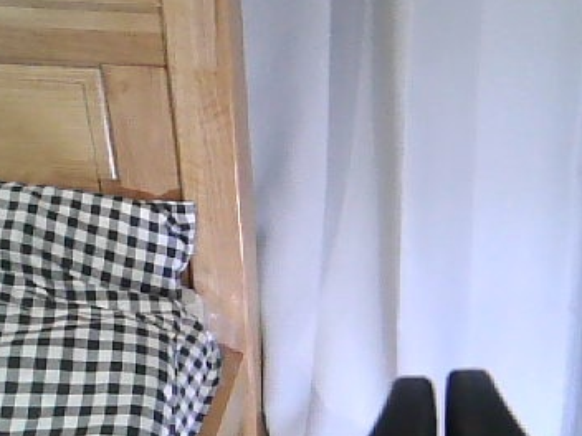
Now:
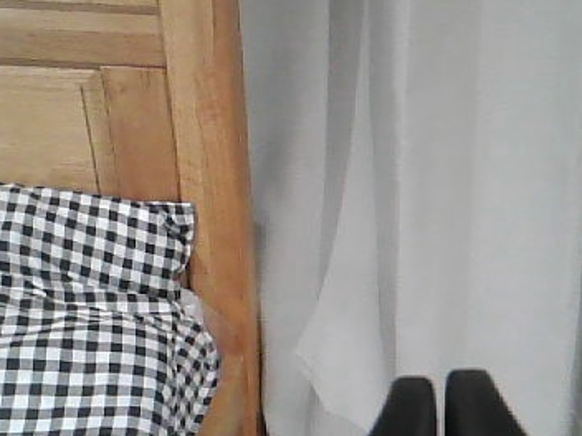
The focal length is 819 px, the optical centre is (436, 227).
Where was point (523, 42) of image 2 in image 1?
[525, 43]
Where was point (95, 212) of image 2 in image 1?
[96, 211]
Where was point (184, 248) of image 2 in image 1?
[186, 247]
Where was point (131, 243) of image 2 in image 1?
[132, 242]
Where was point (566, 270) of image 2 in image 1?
[567, 271]
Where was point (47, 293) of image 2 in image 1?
[48, 291]
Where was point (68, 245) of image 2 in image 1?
[69, 243]
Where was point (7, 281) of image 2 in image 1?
[9, 280]
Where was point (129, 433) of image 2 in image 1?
[131, 432]
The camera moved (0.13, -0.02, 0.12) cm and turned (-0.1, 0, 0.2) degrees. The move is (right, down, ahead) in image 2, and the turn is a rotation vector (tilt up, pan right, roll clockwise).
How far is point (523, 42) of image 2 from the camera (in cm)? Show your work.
Same point in image 1: (525, 43)
Lens distortion: small
Without the rotation = (525, 43) rotated by (0.1, 0, -0.2) degrees = (524, 41)
Parallax in x = 524 - 523 = 1 px, too small to triangulate
Depth ≈ 91.3 cm
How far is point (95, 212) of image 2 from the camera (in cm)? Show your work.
Same point in image 1: (96, 211)
Lens distortion: small
Without the rotation = (96, 211) rotated by (0.1, 0, -0.2) degrees = (96, 211)
Parallax in x = 96 - 95 = 1 px, too small to triangulate
Depth ≈ 86.1 cm
